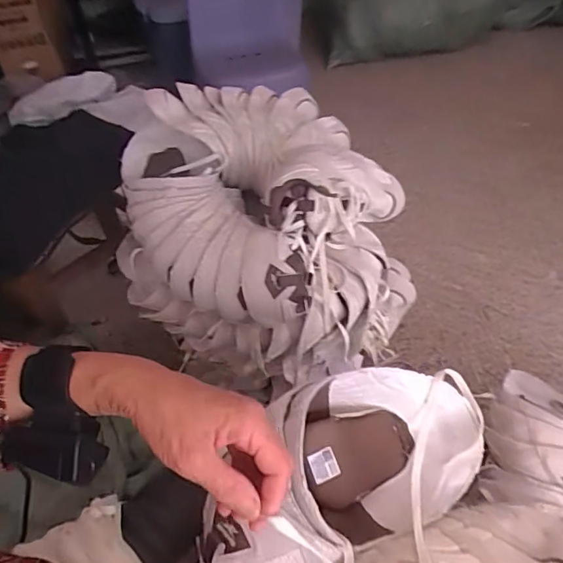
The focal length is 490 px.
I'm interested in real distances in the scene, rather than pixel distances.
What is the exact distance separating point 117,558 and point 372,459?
24.6cm

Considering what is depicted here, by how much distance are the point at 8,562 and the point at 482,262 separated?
1142 millimetres

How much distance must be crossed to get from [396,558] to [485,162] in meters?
1.349

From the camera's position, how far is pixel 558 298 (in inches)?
44.95

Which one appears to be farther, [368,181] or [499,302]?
[499,302]

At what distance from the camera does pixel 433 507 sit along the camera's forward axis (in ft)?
1.396

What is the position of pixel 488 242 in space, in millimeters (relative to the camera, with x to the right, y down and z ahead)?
(540, -102, 1270)

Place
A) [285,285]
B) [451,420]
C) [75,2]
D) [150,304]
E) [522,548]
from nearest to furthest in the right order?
[522,548] < [451,420] < [285,285] < [150,304] < [75,2]

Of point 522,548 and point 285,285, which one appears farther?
point 285,285

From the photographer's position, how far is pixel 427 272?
1.193 meters

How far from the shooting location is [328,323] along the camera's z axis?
0.688 m

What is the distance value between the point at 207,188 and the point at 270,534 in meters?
0.462

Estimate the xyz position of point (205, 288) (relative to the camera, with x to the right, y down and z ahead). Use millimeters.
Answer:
(-98, 9, 632)

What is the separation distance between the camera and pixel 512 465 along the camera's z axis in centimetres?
68.9

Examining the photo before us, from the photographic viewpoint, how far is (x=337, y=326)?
0.702 m

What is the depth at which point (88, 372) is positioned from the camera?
1.060 ft

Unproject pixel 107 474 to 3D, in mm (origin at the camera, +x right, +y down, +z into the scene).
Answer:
(-250, 277, 698)

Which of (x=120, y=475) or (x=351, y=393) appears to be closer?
(x=351, y=393)

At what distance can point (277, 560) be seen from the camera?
1.189ft

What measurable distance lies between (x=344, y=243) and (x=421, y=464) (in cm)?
32.8

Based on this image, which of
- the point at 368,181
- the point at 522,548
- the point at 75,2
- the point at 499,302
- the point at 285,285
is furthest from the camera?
the point at 75,2

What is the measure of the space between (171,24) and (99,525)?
1419mm

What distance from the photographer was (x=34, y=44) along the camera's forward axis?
182.8cm
